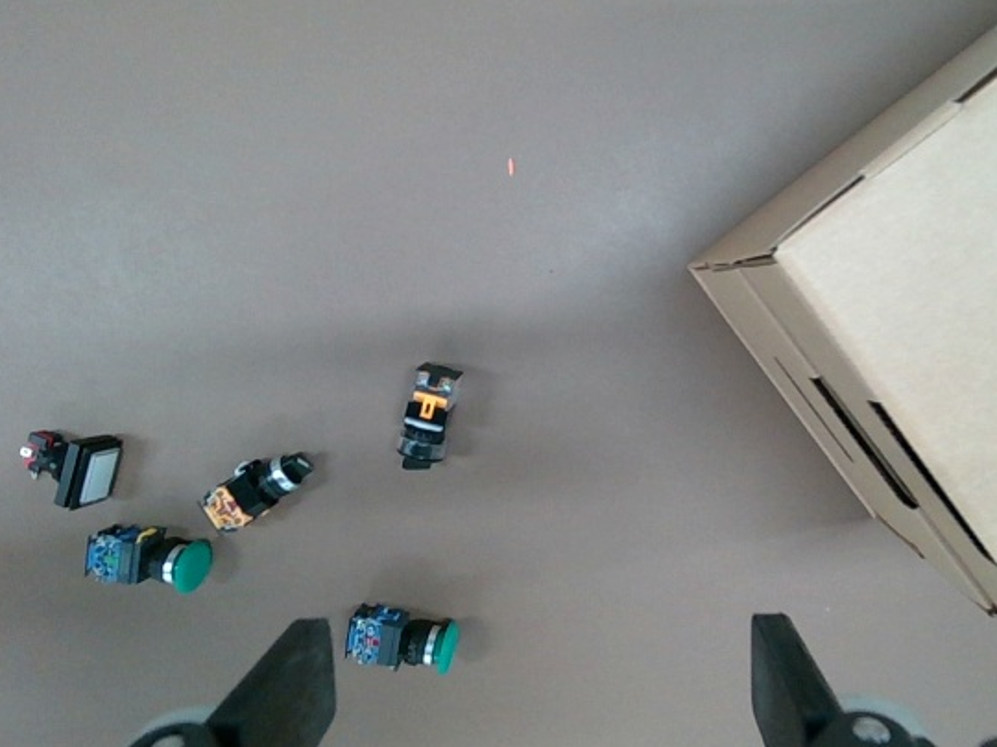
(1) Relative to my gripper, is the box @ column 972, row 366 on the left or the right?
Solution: right
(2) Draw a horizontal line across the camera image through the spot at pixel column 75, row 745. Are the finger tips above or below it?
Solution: above
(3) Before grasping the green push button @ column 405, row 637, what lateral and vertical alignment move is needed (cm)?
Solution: left 12.5 centimetres / down 18.5 centimetres
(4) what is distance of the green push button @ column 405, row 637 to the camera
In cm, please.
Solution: 53.6 centimetres
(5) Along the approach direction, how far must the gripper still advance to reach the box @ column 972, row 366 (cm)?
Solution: 11.9 centimetres
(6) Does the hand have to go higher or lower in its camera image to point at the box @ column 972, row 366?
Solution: up
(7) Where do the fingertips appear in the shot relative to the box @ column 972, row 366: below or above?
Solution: below
